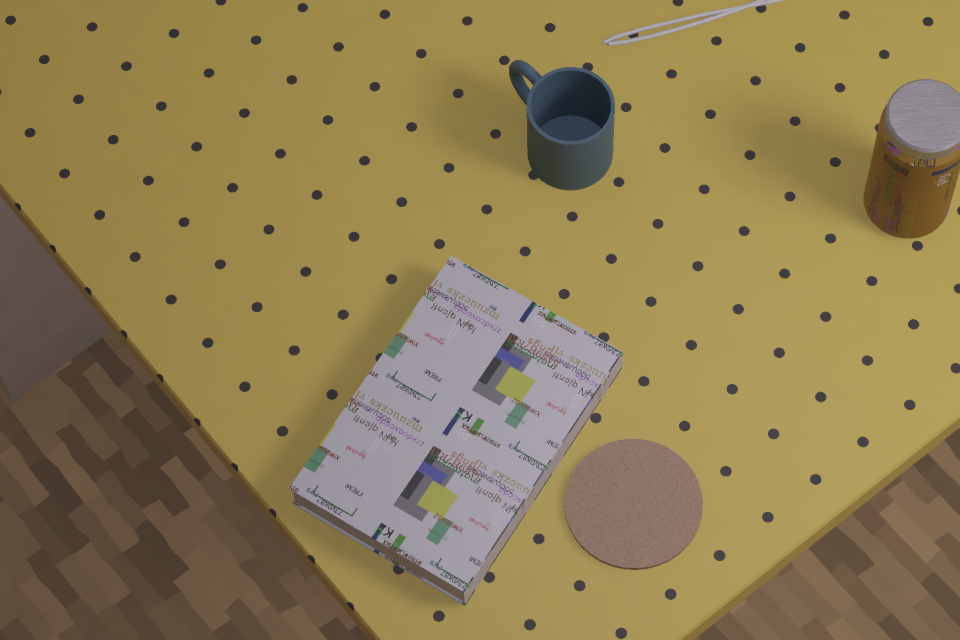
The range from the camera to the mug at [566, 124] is 7.3 feet.
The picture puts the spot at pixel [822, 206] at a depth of 7.2 feet.
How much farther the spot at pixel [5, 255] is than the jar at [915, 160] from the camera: 2.3 feet.
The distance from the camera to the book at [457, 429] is 6.9 feet.
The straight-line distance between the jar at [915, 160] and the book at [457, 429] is 1.3 feet.
